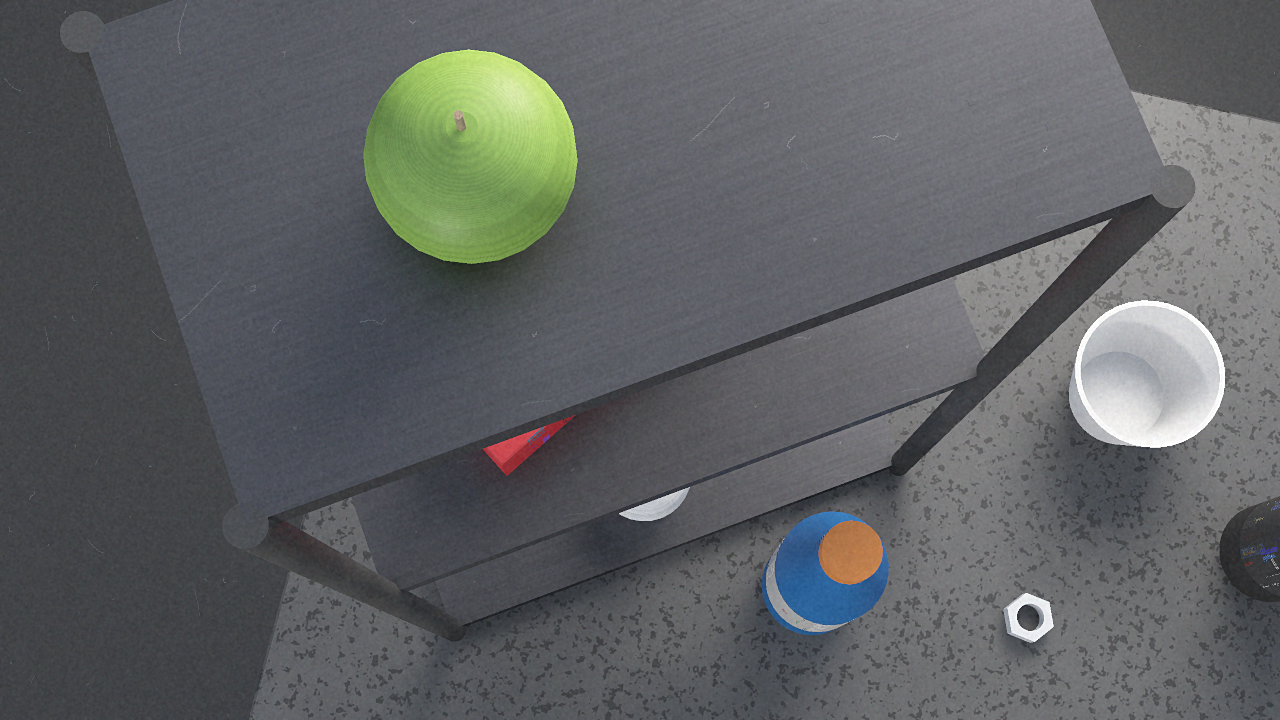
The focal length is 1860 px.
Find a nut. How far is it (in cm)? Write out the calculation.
Position in the image: (1042, 613)
Opposite edges: (1024, 593), (1032, 641)
Apparent size = √((1032 - 1024)² + (641 - 593)²) = 49 px
Actual size ≈ 2.9 cm
Depth = focal length × actual size / apparent size = 1860 × 2.9 / 49 = 110.1 cm
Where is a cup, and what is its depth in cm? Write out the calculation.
Position in the image: (1146, 376)
Opposite edges: (1147, 301), (1147, 446)
Apparent size = 446 - 301 = 145 px
Actual size ≈ 9.0 cm
Depth = focal length × actual size / apparent size = 1860 × 9.0 / 145 = 115.4 cm
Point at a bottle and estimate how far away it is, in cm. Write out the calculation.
Position in the image: (825, 573)
Opposite edges: (798, 523), (848, 621)
Apparent size = √((848 - 798)² + (621 - 523)²) = 110 px
Actual size ≈ 5.8 cm
Depth = focal length × actual size / apparent size = 1860 × 5.8 / 110 = 98.1 cm
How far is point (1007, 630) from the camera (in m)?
1.132
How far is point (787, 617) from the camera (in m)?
1.072
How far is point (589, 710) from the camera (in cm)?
112.6
